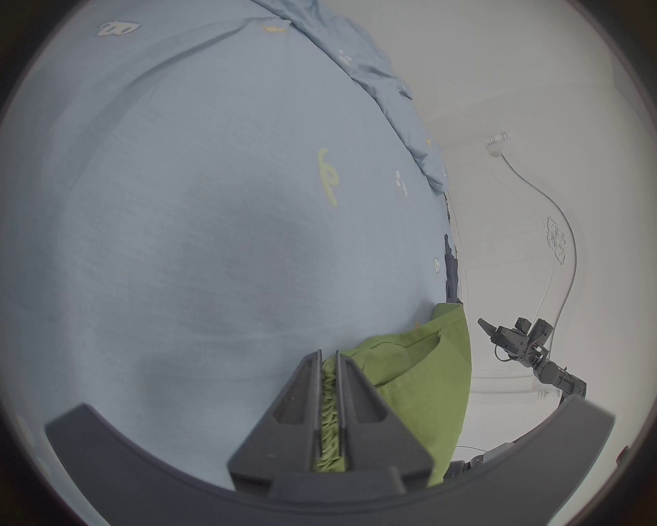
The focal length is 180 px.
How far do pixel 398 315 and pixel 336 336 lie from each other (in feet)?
0.344

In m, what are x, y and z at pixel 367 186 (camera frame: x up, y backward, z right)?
(0.082, -0.179, 0.042)

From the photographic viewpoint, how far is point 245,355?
0.225 feet

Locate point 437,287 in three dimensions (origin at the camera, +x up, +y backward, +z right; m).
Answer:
(-0.055, -0.367, 0.250)

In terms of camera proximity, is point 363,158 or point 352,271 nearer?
point 352,271

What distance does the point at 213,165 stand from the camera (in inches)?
2.70

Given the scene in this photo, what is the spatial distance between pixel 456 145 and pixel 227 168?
145.0 cm

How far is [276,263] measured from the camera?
3.46 inches

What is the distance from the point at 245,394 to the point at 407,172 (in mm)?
427

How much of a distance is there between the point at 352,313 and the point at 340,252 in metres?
0.045

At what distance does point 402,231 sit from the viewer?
231 millimetres

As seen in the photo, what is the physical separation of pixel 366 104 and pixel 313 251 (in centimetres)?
33.6

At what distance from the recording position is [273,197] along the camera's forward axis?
92mm

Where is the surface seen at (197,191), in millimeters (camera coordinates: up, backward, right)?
(31, -63, -56)

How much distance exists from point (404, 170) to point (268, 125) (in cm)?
32.3

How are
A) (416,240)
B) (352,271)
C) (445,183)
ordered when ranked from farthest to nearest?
(445,183), (416,240), (352,271)

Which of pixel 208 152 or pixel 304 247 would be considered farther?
pixel 304 247

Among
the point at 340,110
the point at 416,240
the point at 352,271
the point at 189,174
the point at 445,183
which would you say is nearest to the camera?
the point at 189,174

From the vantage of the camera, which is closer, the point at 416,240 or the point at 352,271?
the point at 352,271

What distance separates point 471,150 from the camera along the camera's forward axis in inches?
31.64

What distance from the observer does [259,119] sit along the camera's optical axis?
9.0 centimetres

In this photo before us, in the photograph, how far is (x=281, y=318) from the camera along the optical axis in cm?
8.5

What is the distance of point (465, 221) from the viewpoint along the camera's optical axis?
80.5 centimetres
